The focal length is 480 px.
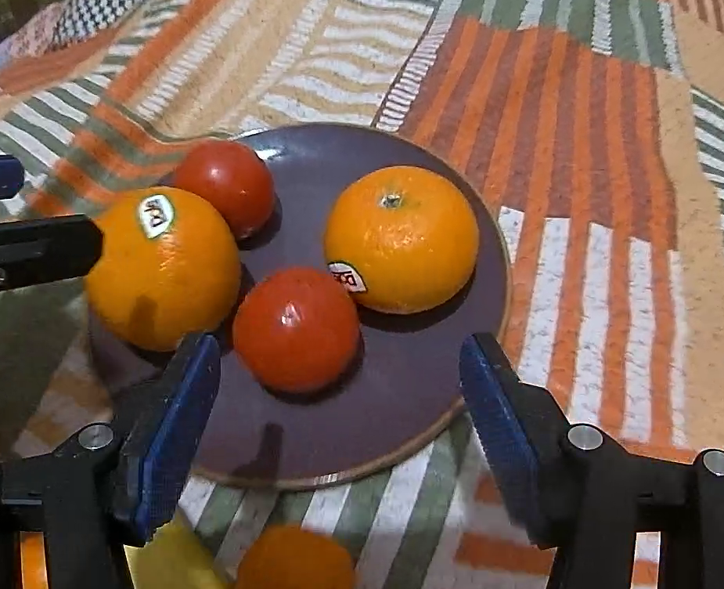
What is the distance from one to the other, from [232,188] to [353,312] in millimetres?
81

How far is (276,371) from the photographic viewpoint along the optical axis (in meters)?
0.170

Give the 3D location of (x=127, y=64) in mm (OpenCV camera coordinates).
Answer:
(-167, -159, 287)

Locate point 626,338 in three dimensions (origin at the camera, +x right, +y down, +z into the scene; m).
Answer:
(0.117, 0.023, 0.191)

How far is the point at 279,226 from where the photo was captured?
0.234 meters

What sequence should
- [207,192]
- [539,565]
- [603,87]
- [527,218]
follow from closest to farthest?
[539,565], [207,192], [527,218], [603,87]

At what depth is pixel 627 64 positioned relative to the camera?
0.302 m

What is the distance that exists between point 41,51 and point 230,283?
0.880 m

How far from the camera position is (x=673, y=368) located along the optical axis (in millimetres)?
180

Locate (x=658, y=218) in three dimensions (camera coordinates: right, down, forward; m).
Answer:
(0.163, -0.035, 0.228)

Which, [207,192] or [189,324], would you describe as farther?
[207,192]

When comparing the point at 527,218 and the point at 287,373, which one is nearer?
the point at 287,373

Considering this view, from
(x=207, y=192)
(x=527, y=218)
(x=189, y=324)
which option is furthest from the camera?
(x=527, y=218)

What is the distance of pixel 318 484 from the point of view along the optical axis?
0.526 feet

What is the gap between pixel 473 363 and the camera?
108mm

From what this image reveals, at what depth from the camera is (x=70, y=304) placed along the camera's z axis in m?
0.219

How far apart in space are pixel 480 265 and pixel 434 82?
15.3cm

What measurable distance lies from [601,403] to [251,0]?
0.383 m

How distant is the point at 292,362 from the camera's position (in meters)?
0.168

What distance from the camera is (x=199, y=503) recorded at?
16.6cm

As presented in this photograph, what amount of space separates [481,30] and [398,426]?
29.5cm

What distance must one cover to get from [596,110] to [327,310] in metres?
0.237

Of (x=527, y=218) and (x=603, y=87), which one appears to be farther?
(x=603, y=87)
